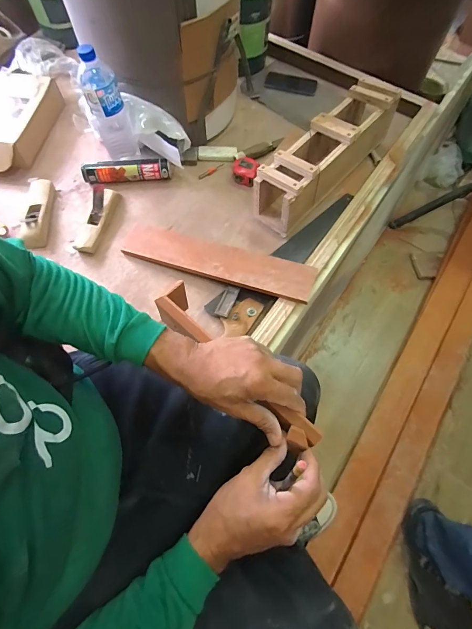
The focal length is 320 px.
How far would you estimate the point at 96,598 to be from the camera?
1.154 feet

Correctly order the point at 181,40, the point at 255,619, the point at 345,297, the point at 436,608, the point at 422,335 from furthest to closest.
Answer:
the point at 345,297
the point at 422,335
the point at 436,608
the point at 181,40
the point at 255,619

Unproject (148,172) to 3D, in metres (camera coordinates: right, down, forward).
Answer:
(-0.216, -0.351, 0.780)

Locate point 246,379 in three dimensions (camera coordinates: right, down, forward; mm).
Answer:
(11, 71, 362)

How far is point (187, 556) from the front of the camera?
0.36 meters

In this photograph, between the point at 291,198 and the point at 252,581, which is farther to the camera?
the point at 291,198

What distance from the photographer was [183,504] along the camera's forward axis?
1.357ft

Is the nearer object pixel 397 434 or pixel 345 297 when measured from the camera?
pixel 397 434

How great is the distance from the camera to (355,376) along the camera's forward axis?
97.2 cm

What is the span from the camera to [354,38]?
908 millimetres

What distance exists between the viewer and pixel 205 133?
82.2 cm

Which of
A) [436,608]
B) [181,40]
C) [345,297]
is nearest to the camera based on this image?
[181,40]

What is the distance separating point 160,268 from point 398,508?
0.80 m

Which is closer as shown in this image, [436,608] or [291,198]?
[291,198]

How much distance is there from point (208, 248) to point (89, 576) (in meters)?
0.56

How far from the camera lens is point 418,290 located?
1.08 metres

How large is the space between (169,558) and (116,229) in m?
0.64

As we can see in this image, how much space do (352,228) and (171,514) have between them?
0.64m

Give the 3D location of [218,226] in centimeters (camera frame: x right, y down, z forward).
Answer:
(-4.2, -21.3, 76.3)

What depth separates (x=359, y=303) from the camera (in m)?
1.08

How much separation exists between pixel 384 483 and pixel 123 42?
116.8cm

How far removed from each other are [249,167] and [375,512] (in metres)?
0.90

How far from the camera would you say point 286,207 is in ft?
2.16
